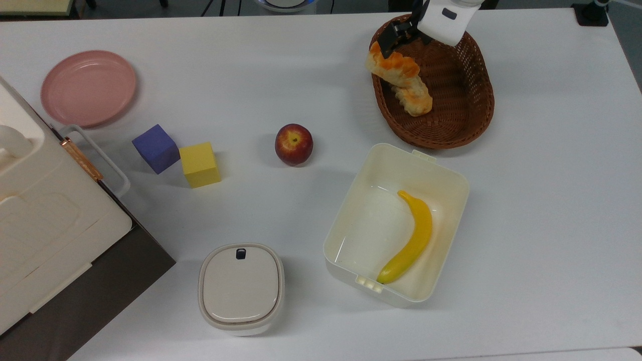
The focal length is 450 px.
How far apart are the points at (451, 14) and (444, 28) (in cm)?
2.3
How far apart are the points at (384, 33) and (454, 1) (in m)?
0.15
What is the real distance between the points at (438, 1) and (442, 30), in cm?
3.9
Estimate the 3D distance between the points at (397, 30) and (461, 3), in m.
0.12
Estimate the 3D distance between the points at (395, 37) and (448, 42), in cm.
10.9
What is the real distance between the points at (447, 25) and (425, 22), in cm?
3.1
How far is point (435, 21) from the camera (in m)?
0.63
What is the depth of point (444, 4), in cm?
62.5
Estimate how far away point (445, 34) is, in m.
0.63
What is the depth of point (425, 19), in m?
0.63
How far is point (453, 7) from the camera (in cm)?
62.6
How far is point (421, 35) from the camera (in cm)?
74.6
